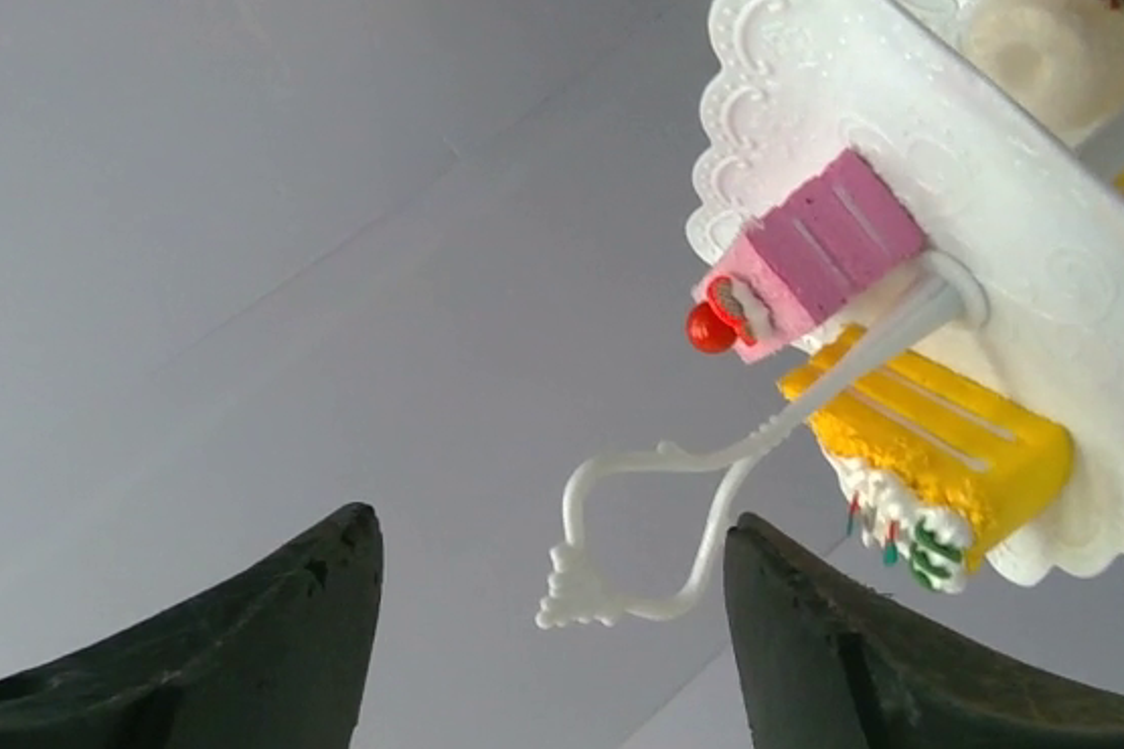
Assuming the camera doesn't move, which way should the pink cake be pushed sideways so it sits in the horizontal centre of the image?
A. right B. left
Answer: B. left
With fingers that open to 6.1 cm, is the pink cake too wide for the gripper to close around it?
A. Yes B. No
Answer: B. No
